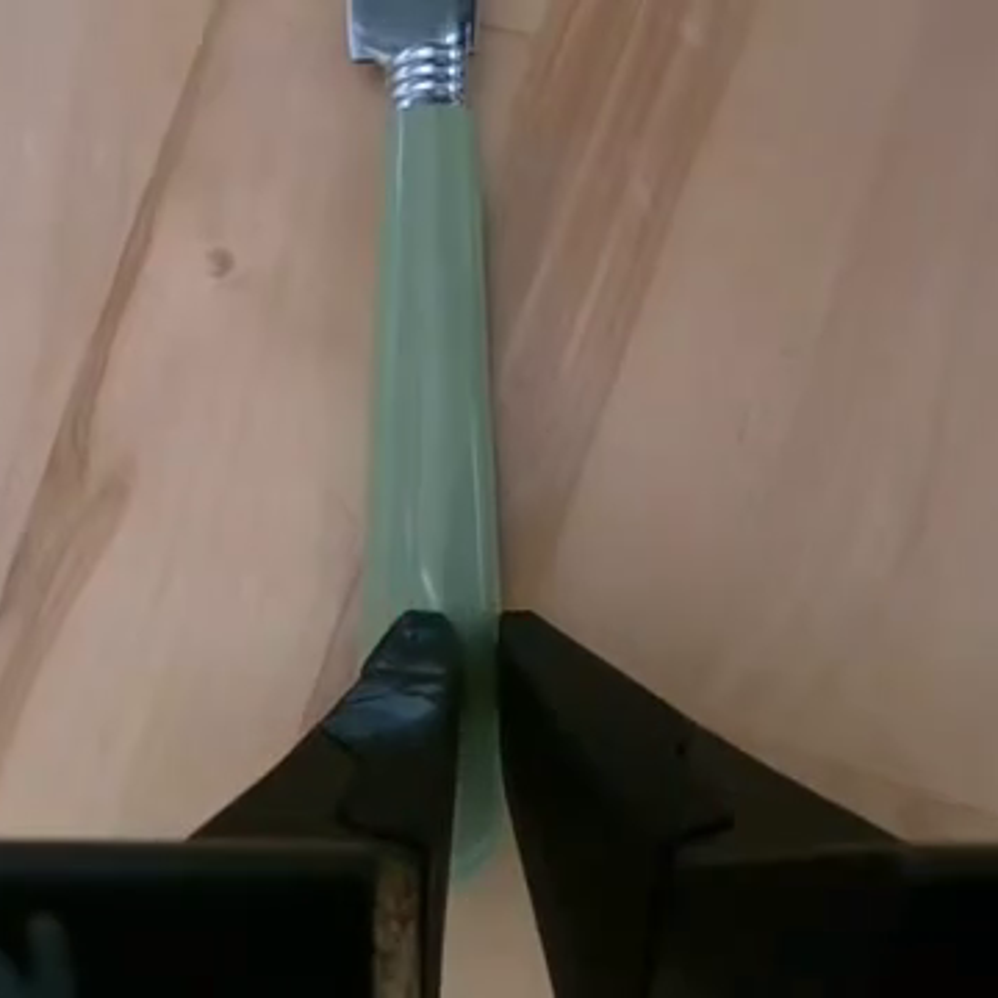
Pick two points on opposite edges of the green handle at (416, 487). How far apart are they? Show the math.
Real size ≈ 1.4 cm
Edge pixels: (370, 487), (494, 487)
Size in pixels = 494 − 370 = 124 px
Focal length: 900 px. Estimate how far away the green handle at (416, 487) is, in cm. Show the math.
Depth = focal length × real size ÷ size in pixels = 900 × 1.4 ÷ 124 = 10.2 cm
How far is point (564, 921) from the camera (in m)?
0.080
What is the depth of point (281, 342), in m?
0.104
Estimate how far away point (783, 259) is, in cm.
9.5
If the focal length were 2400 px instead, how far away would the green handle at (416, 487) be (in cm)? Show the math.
Depth = focal length × real size ÷ size in pixels = 2400 × 1.4 ÷ 124 = 27.1 cm
